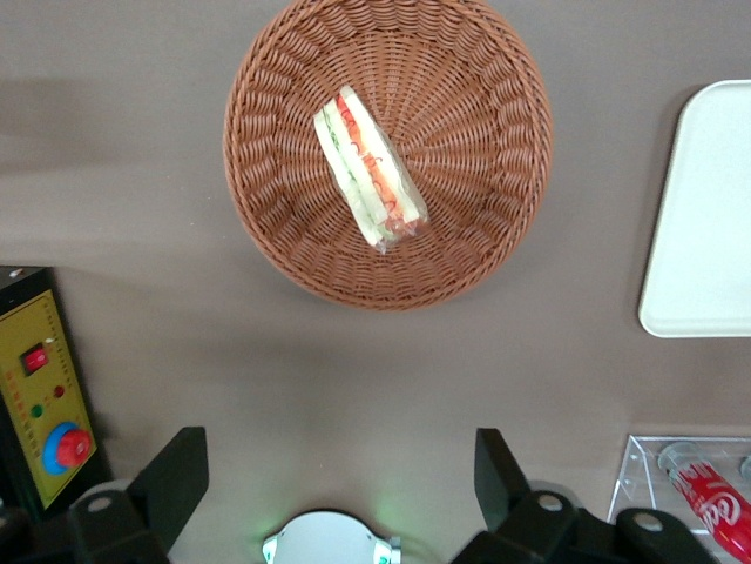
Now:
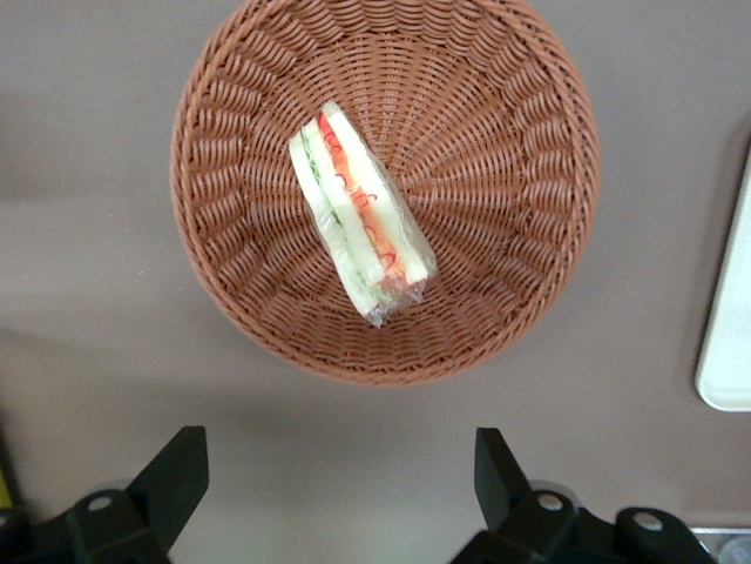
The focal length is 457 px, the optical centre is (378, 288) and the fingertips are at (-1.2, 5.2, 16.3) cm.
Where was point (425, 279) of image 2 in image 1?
[417, 219]
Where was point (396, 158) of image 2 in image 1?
[397, 130]
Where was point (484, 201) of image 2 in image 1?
[466, 165]
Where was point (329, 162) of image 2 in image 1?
[345, 133]
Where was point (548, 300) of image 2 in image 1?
[515, 242]
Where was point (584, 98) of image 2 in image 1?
[540, 84]
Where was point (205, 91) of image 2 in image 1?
[251, 78]
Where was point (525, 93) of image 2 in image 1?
[497, 79]
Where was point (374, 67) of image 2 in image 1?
[380, 58]
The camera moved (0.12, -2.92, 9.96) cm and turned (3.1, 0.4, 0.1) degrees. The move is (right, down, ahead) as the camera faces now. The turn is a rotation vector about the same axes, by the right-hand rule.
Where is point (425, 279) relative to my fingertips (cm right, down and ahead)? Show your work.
Match in image 1: (417, 219)
Lens distortion: small
Without the rotation = (417, 219) rotated by (-3.1, -0.4, -0.1) degrees = (413, 244)
Parallax in y = 244 - 279 = -35 px
Pixels from centre = 244 - 288 = -44 px
Depth = (focal length * move down - pixels from centre * move ahead) / parallax = (457 * (-2.92) - (-44) * 9.96) / (-35) = (-1334.44 - (-438.24)) / (-35) = -896.2 / (-35) = 25.6 cm
Right of the camera = (x - centre x) * depth / focal length = (425 - 378) * 25.6 / 457 = 2.6 cm
Down from the camera = (y - centre y) * depth / focal length = (279 - 288) * 25.6 / 457 = -0.5 cm
Offset = (right, down, depth) - fingertips = (2.6, -0.5, 25.6) - (-1.2, 5.2, 16.3) = (3.8, -5.7, 9.3) cm
Would closing now pinch that exact spot? no
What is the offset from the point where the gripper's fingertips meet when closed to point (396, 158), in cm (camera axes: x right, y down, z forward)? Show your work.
Match in image 1: (397, 130)
Lens distortion: small
Without the rotation = (397, 130) rotated by (-3.1, -0.4, -0.1) degrees = (393, 157)
Parallax in x = 393 - 396 = -3 px, too small to triangulate
Depth ~ 34.2 cm
Right of the camera = (x - centre x) * depth / focal length = (396 - 378) * 34.2 / 457 = 1.3 cm
Down from the camera = (y - centre y) * depth / focal length = (158 - 288) * 34.2 / 457 = -9.7 cm
Offset = (right, down, depth) - fingertips = (1.3, -9.7, 34.2) - (-1.2, 5.2, 16.3) = (2.5, -14.9, 17.9) cm
Would closing now pinch that exact spot? no
